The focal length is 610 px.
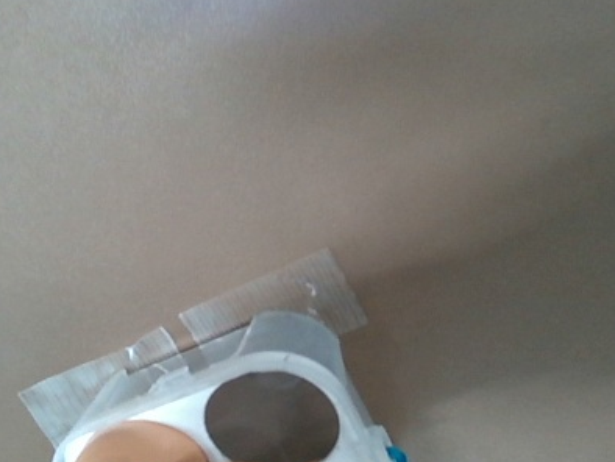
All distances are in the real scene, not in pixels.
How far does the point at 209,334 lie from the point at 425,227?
0.267 ft

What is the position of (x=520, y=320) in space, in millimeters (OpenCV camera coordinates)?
(70, 30, 202)

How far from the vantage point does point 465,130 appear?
0.601 ft

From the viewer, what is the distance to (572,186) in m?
0.19

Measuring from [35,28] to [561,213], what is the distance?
0.546 ft

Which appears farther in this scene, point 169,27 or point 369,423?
point 369,423

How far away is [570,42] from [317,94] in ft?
0.23

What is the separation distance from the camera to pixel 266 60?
0.18m

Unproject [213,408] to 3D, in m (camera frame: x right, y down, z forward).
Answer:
(-0.029, 0.054, 0.181)

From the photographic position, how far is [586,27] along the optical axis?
0.17 metres

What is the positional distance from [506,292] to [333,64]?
9.1 cm

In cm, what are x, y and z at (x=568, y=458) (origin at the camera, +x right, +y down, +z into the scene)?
(9.5, 8.3, 21.9)

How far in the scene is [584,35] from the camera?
0.571ft

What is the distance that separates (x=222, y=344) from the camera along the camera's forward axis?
204 mm

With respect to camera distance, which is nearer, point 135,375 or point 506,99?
point 506,99

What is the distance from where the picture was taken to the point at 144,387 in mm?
200

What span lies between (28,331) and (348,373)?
116 mm

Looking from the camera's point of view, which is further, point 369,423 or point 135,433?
point 369,423

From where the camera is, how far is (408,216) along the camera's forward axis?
0.630 feet

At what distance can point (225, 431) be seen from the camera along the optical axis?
0.18 meters
